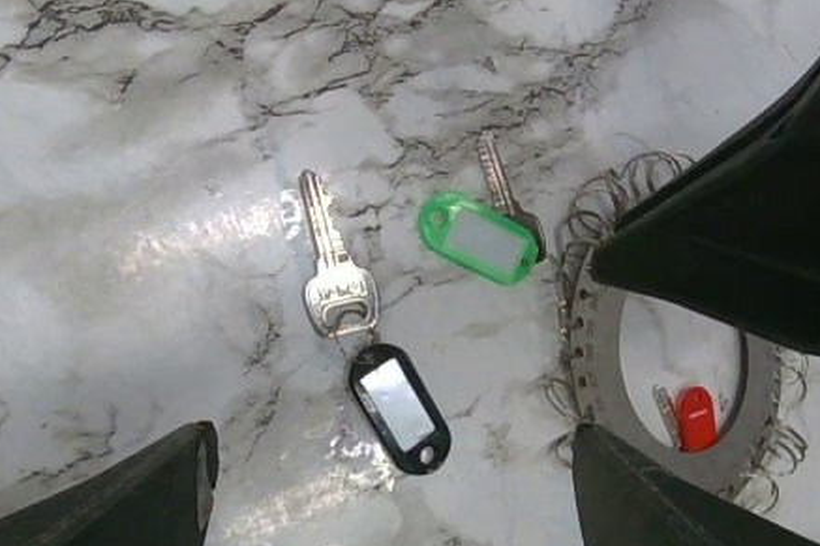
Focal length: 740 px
**Which is farther out, the red-tagged key seen at (695,408) or the green-tagged key seen at (462,229)?**
The red-tagged key, by depth.

**Test: the green-tagged key seen at (462,229) width greater than 4 centimetres? Yes or no?**
no

**Where along the depth axis is the stiff silver key seen at (340,293), counting from the camera in cm?**
The depth is 23.7 centimetres.

